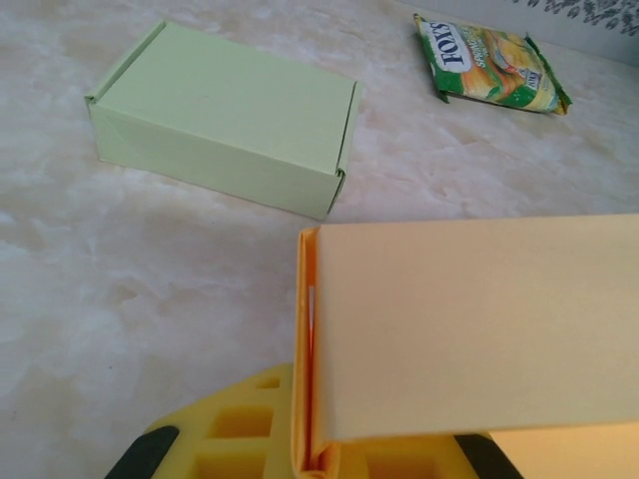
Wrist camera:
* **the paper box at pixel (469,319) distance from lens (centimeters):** 6.1
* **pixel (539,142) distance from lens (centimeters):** 37.9
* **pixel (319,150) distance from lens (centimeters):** 23.4
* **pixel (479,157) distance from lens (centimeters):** 34.1
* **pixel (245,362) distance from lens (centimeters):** 19.4
